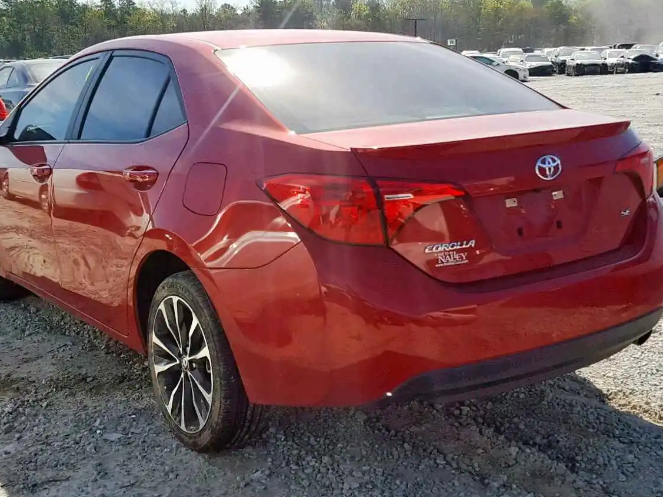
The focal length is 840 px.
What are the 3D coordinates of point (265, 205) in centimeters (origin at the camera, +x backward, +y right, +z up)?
(-279, -22, 14)

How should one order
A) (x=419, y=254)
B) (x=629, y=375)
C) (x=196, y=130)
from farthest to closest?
1. (x=629, y=375)
2. (x=196, y=130)
3. (x=419, y=254)

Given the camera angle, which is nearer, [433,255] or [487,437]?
[433,255]

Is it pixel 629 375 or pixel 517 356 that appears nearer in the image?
pixel 517 356

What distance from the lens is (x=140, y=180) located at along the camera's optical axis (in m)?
3.38

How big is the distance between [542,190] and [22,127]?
3136mm

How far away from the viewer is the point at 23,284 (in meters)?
4.85

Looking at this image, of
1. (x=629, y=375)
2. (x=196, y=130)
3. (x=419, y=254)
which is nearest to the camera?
(x=419, y=254)

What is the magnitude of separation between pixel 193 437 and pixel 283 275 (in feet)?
3.14

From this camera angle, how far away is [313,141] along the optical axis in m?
2.77

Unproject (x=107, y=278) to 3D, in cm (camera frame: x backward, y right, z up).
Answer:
(-376, -100, -13)

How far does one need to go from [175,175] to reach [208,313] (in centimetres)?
55

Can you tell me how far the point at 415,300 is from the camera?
2.63 metres

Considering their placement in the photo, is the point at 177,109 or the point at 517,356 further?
the point at 177,109

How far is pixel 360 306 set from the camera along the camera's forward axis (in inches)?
103

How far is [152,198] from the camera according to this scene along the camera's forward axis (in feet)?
10.8

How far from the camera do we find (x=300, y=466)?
324 centimetres

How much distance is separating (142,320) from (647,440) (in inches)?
84.5

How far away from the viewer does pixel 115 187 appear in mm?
3562

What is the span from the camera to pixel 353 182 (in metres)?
2.60

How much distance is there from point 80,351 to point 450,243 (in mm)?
2672

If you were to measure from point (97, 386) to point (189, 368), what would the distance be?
993 mm

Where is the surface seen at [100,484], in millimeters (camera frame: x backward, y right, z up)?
(-3182, -865, -885)
